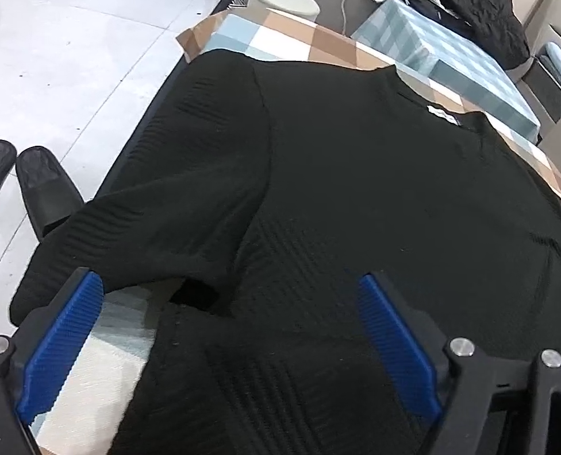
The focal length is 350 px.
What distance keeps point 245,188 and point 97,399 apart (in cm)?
17.3

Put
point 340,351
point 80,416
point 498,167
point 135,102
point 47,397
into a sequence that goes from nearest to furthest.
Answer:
point 47,397
point 80,416
point 340,351
point 498,167
point 135,102

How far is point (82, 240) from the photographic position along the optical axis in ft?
0.610

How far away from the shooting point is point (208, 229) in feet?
0.706

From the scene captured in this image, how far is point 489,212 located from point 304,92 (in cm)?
26.2

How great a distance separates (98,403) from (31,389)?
0.432ft

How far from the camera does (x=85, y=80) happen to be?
1.045 metres

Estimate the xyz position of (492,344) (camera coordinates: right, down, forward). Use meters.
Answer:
(0.193, 0.111, 0.266)

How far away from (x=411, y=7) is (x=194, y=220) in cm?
174.9

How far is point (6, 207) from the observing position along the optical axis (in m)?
0.711

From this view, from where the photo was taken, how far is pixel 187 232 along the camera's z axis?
0.207 metres

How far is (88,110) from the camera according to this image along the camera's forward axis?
0.985 m

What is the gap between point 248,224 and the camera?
24.1 cm

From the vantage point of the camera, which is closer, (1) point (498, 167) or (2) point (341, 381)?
(2) point (341, 381)

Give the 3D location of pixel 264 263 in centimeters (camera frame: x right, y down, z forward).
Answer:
(-1.0, 2.4, 23.7)

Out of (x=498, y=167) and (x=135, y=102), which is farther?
(x=135, y=102)

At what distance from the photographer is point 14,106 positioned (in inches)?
34.34

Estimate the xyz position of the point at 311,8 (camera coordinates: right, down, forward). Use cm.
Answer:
(17.8, -100.4, 141.7)

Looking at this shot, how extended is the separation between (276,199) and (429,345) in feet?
0.646

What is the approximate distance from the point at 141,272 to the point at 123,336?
4.6 centimetres

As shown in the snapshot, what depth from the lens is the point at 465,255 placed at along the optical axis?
317 millimetres

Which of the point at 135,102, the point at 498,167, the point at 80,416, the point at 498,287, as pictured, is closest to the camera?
the point at 80,416

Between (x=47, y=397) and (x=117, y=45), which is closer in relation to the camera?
(x=47, y=397)
